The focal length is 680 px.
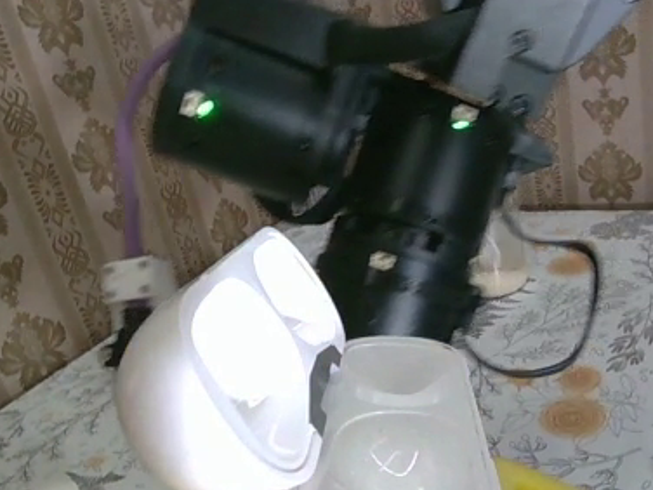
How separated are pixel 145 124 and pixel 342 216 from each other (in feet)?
1.757

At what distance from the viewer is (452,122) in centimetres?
23.2

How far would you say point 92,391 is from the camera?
57.3 cm

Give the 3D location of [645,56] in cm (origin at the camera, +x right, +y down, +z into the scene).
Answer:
(32.1, -19.0, 65.8)

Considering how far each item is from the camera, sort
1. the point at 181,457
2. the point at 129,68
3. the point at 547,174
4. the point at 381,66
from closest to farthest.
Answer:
1. the point at 181,457
2. the point at 381,66
3. the point at 129,68
4. the point at 547,174

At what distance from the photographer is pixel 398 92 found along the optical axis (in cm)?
24.2

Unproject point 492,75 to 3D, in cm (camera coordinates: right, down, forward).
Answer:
(5.3, -5.4, 21.1)

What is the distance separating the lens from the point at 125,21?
70.6cm

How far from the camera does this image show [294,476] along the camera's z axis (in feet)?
0.211

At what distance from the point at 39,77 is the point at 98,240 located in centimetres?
15.9

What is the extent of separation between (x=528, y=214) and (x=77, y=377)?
47.6cm

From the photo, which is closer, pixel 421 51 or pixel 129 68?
pixel 421 51

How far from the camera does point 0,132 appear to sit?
1.963 feet

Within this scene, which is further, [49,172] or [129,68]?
[129,68]

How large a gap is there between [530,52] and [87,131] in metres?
0.550

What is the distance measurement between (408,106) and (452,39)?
0.033 m

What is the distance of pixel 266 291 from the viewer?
82mm

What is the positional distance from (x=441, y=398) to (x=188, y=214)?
2.376 feet

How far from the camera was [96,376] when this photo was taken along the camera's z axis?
1.954ft

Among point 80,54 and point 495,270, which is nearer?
point 495,270

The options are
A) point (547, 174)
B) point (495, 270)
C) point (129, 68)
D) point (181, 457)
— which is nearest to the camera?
point (181, 457)

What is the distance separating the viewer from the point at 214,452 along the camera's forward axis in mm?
61

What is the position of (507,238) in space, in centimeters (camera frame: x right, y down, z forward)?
(15.1, -0.5, 55.4)
